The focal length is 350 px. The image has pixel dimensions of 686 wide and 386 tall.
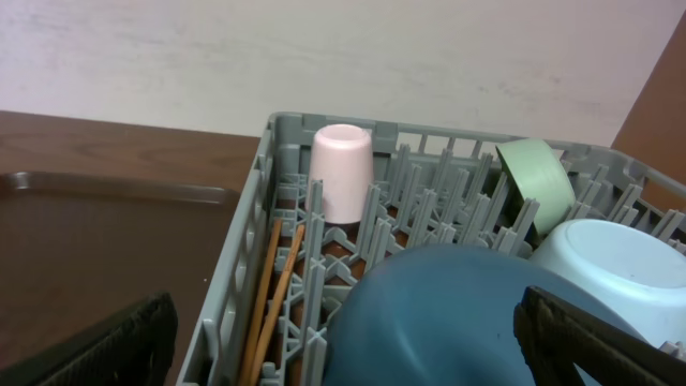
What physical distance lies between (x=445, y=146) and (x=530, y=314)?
1.537 ft

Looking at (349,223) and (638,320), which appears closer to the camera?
(638,320)

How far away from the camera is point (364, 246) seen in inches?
13.68

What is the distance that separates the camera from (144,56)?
0.540 meters

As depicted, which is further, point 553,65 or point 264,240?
point 553,65

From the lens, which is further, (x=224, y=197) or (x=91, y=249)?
(x=224, y=197)

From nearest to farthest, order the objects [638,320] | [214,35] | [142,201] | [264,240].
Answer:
[638,320] < [264,240] < [142,201] < [214,35]

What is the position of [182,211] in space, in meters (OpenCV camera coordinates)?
(-0.179, 0.023, 0.396)

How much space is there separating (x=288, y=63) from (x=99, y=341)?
0.543 meters

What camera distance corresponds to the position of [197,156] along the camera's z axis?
1.724 feet

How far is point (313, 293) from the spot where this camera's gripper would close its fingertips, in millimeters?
142

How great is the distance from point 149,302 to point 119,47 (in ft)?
1.942

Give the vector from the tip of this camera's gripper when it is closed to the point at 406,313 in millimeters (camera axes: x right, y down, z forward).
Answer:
(38, 34, 101)

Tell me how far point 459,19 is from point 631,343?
568 mm

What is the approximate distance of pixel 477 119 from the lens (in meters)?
0.613

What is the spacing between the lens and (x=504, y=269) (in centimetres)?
23.0

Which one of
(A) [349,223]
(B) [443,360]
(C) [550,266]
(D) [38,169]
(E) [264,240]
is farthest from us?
(D) [38,169]

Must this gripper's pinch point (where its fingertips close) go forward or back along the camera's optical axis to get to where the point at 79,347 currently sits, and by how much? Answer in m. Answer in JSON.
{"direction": "back", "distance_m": 0.032}

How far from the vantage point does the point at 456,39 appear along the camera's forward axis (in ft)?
1.791

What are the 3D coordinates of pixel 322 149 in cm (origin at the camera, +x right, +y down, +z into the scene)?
(-1.7, -4.0, 33.6)

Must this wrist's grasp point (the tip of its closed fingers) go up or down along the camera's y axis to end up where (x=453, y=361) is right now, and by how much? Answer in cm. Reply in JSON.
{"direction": "down", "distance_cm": 5.0}

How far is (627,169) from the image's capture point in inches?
18.44

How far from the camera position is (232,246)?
0.713ft

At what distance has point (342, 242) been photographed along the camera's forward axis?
0.369m

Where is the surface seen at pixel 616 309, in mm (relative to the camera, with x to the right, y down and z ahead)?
(193, 82, 239)

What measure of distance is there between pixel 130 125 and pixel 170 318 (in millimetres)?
600

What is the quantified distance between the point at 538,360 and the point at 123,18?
641 mm
